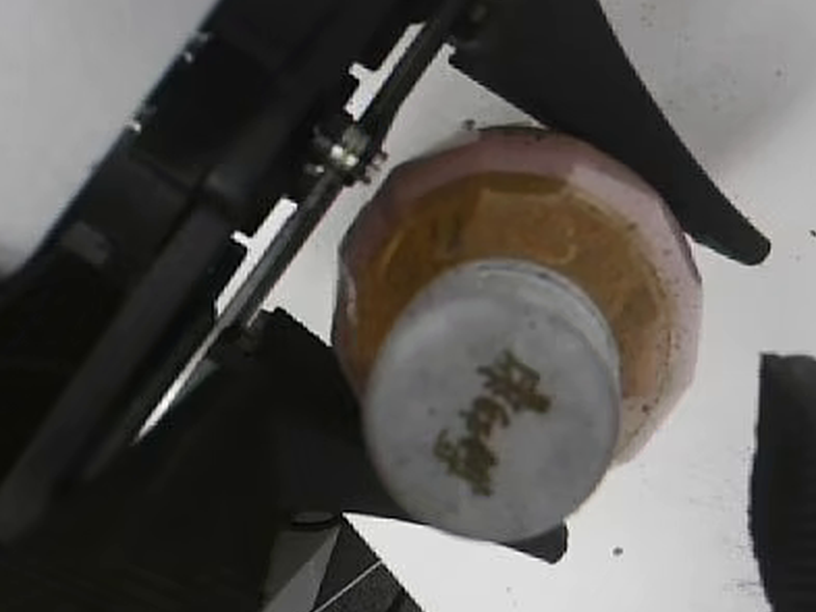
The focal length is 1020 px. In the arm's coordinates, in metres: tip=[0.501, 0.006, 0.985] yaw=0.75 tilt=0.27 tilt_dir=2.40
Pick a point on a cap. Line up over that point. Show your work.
Cap: pixel (491, 405)
Going straight down, the gripper lands at: (518, 439)
Error right in the picture ~ -0.003 m
Error up in the picture ~ 0.008 m
Picture right, in the arm's axes = (cos(yaw), sin(yaw)) = (cos(0.75), sin(0.75)) = (0.732, 0.682)
Picture up, in the arm's axes = (-sin(yaw), cos(yaw)) = (-0.682, 0.732)
Move = error right * picture right + error up * picture up = -0.003 * (0.732, 0.682) + 0.008 * (-0.682, 0.732) = (-0.008, 0.004) m
New position = tip + move = (0.501, 0.006) + (-0.008, 0.004) = (0.493, 0.010) m
Distance to move = sqrt((-0.008)**2 + 0.004**2) = 0.009 m
Lined up to begin with (within 0.02 m)? 0.009 < 0.02, so yes
